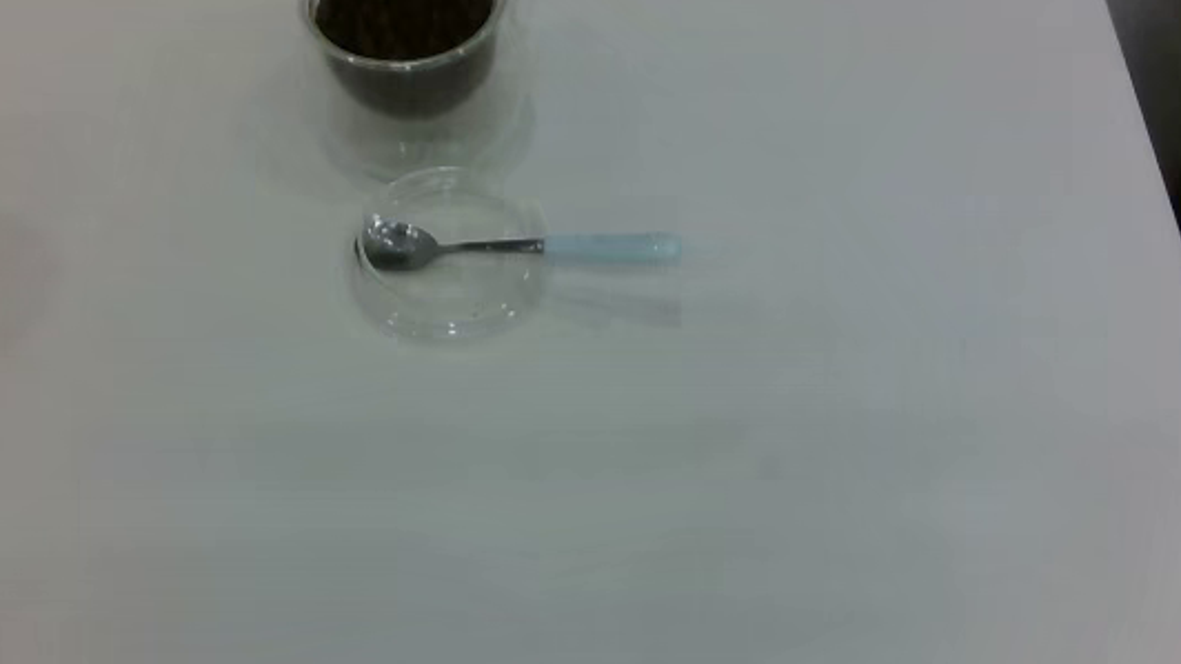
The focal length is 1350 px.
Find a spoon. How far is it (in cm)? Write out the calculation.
Position in the image: (398, 245)
Edge pixels: (362, 241), (672, 261)
Size in pixels = √((672 - 362)² + (261 - 241)²) = 311 px
Actual size ≈ 13.6 cm
Depth = focal length × actual size / size in pixels = 1350 × 13.6 / 311 = 59.0 cm
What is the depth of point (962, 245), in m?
0.583
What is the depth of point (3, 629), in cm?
51.1
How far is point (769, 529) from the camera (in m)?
0.518
